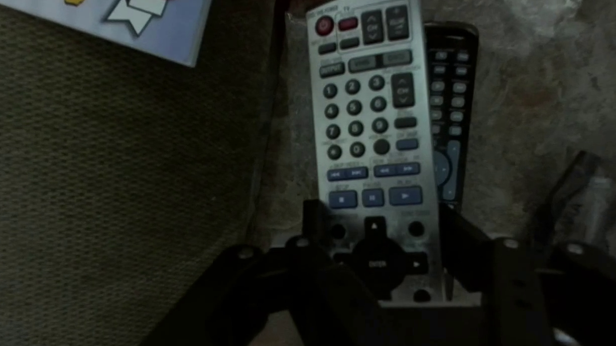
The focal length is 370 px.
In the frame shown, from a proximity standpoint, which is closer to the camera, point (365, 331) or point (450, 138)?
point (365, 331)

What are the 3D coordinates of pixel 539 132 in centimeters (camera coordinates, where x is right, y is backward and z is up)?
(17.0, -26.9, 3.0)

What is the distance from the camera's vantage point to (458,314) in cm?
9.3

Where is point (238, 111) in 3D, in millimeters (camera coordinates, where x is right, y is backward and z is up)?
(-41, -220, 37)

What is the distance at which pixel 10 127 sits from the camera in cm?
15.3

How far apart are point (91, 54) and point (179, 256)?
0.108 m

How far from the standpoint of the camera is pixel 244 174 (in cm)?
24.3

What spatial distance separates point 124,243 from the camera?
18.0 centimetres

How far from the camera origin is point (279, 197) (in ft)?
0.938

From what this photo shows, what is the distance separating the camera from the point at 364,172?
155 mm

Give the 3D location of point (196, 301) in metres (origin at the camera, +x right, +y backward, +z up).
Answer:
(-0.029, -0.095, -0.033)

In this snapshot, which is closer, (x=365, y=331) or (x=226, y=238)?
(x=365, y=331)

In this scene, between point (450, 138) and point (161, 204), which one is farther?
point (450, 138)

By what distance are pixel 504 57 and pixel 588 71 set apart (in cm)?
5.8

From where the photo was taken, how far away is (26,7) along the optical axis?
142 millimetres

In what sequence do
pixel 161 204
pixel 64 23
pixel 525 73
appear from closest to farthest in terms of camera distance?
pixel 64 23
pixel 161 204
pixel 525 73

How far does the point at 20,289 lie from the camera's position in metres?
0.169

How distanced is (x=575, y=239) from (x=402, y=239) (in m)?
0.161

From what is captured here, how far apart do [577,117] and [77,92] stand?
31.1 centimetres

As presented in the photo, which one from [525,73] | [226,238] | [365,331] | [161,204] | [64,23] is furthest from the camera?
[525,73]

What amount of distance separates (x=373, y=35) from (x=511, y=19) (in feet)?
0.545

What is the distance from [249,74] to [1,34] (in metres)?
0.117

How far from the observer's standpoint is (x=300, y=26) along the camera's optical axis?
26.6 cm
